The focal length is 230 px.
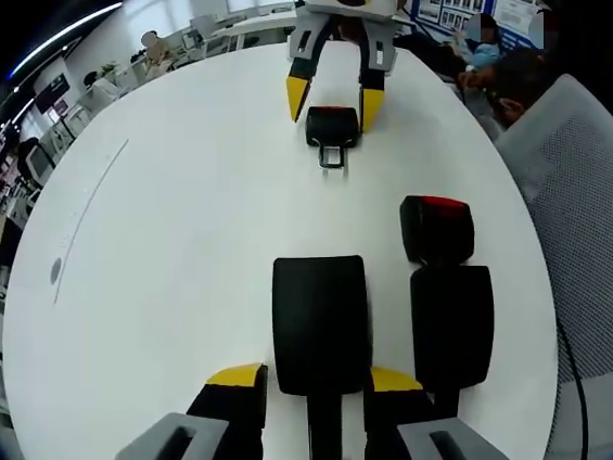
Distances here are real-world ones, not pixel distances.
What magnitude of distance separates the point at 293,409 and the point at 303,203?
0.145 meters

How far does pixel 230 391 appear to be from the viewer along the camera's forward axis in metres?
0.071

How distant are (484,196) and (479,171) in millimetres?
37

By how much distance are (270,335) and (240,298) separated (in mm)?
32

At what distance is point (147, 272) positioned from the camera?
0.157m

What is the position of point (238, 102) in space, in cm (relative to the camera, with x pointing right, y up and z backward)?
(-9.4, 18.0, -27.5)

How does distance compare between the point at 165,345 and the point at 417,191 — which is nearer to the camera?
the point at 165,345

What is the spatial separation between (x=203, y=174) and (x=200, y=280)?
0.357 ft

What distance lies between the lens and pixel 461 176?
18.8 centimetres

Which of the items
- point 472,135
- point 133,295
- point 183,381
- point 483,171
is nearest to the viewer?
point 183,381

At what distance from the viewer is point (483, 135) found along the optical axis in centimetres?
22.9

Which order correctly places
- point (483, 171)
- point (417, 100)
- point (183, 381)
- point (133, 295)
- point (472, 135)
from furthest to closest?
point (417, 100) → point (472, 135) → point (483, 171) → point (133, 295) → point (183, 381)

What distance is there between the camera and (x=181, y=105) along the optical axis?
30.3cm

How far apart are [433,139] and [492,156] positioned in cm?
8.8

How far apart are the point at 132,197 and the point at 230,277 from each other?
16.8 centimetres

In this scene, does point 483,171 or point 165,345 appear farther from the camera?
point 483,171

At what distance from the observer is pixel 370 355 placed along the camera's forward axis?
4.73 inches

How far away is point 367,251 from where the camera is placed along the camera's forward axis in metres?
0.155

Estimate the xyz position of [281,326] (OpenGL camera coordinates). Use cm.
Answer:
(-1.3, -4.8, -10.7)

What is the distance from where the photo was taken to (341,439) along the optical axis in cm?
9.0

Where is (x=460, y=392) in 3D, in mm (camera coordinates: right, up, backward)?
(105, -105, -99)

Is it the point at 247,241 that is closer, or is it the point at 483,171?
the point at 247,241

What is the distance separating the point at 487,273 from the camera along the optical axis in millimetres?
107
